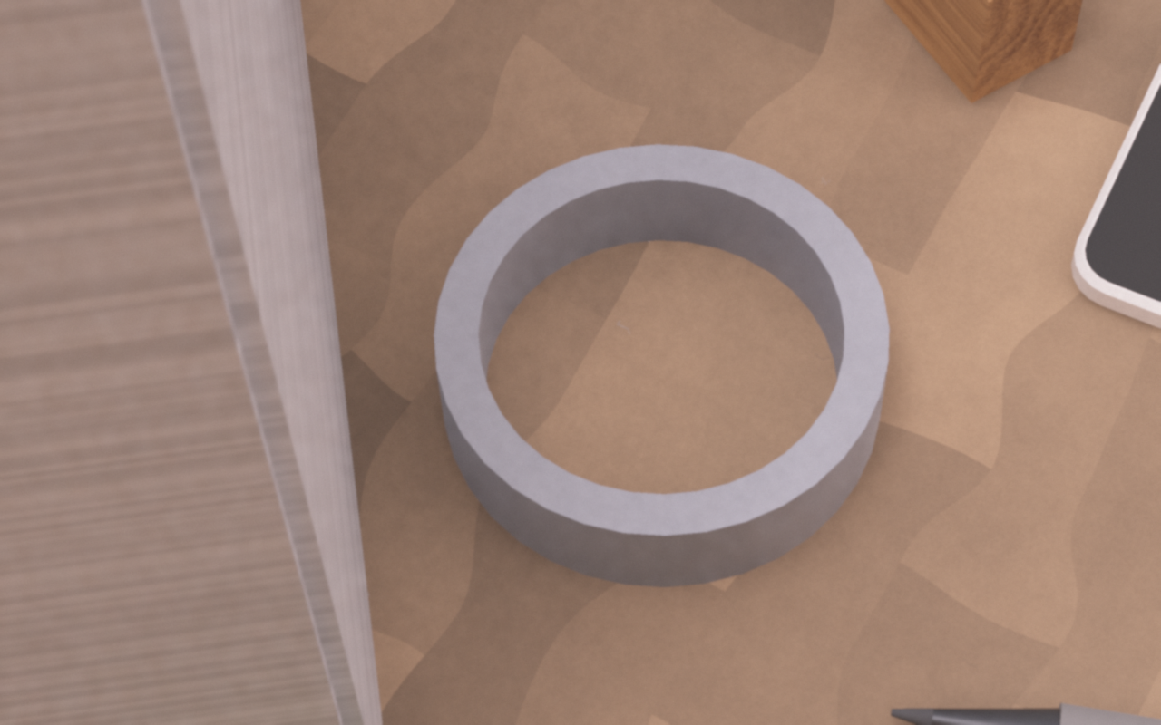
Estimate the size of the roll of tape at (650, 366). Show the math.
True size ≈ 9.3 cm
Endpoints: (436, 366), (887, 366)
Size in the image = 887 − 436 = 451 px
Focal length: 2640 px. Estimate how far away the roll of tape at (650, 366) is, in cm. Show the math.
Distance = focal length × true size ÷ size in the image = 2640 × 9.3 ÷ 451 = 54.4 cm
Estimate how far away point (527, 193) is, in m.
0.567
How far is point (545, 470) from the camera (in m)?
0.533
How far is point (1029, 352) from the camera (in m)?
0.571
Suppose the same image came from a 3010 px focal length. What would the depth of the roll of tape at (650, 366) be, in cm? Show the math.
Distance = focal length × true size ÷ size in the image = 3010 × 9.3 ÷ 451 = 62.1 cm
